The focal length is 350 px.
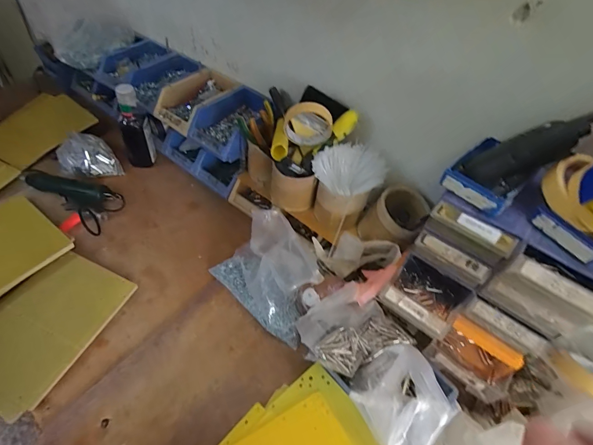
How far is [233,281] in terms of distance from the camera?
0.667m

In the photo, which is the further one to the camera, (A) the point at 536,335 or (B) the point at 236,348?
(B) the point at 236,348

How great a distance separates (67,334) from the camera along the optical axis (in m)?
0.585

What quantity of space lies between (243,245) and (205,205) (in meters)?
0.164

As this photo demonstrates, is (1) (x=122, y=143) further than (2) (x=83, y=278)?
Yes

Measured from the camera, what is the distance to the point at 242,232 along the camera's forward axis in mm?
730

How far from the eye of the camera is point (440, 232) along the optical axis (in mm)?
493

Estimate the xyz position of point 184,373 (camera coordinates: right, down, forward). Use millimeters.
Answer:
(-189, 253, 567)

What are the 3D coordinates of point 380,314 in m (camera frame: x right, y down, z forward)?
(0.140, 0.155, 0.588)

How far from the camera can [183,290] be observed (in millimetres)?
666

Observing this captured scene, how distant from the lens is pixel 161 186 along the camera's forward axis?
0.836 metres

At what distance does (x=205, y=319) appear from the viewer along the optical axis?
626mm

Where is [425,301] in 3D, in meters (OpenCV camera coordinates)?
(0.200, 0.124, 0.556)

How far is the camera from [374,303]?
59.2 centimetres

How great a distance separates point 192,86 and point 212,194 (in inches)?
11.09

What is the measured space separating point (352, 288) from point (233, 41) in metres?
0.685

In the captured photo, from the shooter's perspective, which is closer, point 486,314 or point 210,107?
point 486,314

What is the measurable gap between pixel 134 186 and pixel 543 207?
0.800m

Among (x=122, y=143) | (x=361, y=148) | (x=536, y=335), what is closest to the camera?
(x=536, y=335)

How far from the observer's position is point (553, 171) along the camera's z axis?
426mm

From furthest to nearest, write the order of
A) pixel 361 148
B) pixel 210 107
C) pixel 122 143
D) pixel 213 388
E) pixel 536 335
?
pixel 122 143 → pixel 210 107 → pixel 361 148 → pixel 213 388 → pixel 536 335

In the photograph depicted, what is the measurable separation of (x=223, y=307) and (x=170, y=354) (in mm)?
121

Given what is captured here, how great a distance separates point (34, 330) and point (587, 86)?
0.936m
